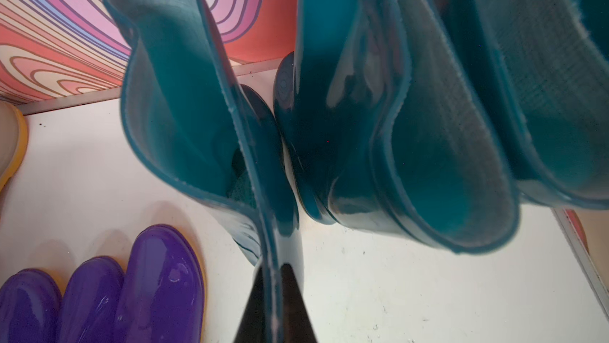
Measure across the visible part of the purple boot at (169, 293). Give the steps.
Actual span ≈ 9.1 cm
Opposite edges: (122, 289), (204, 296)
Apparent span = √((204 − 122)² + (296 − 289)²) = 82 px
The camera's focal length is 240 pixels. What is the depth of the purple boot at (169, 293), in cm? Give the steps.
Depth = focal length × actual span / apparent span = 240 × 9.1 / 82 = 26.6 cm
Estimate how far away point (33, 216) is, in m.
0.36
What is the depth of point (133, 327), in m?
0.25
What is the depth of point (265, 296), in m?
0.07
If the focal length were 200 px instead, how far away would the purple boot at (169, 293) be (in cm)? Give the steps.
Depth = focal length × actual span / apparent span = 200 × 9.1 / 82 = 22.2 cm
